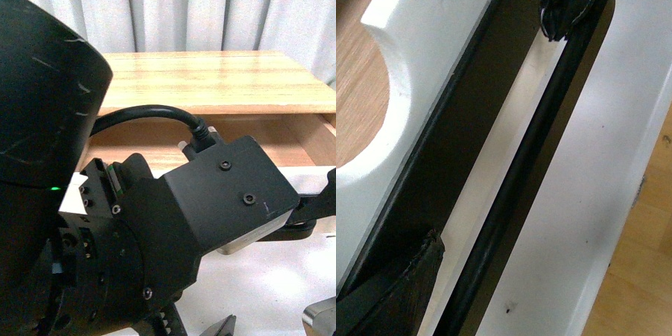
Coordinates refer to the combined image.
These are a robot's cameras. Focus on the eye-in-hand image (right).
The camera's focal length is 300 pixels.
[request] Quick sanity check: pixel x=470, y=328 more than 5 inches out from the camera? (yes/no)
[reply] no
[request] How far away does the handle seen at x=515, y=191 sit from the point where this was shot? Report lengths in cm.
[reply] around 10.0 centimeters
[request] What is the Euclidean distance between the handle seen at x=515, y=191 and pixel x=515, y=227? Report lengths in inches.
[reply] around 0.5 inches
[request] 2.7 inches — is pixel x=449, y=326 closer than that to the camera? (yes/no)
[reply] no
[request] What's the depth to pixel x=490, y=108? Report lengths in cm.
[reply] around 10.4 centimeters
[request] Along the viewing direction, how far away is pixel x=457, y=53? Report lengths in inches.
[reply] around 3.5 inches
